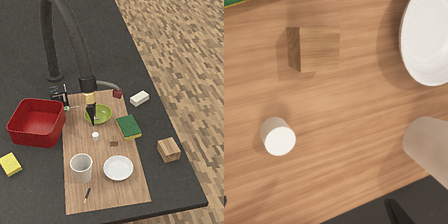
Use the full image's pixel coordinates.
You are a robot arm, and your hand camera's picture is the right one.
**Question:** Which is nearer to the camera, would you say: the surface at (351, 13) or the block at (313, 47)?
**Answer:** The block at (313, 47).

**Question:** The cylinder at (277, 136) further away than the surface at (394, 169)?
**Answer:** No.

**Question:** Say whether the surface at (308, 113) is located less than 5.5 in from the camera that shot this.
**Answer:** No.

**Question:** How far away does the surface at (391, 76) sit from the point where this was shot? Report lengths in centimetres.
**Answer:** 24.7 cm.

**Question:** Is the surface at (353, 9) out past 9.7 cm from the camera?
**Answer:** Yes.

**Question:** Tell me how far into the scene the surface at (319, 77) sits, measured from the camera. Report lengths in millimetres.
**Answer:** 207 mm.

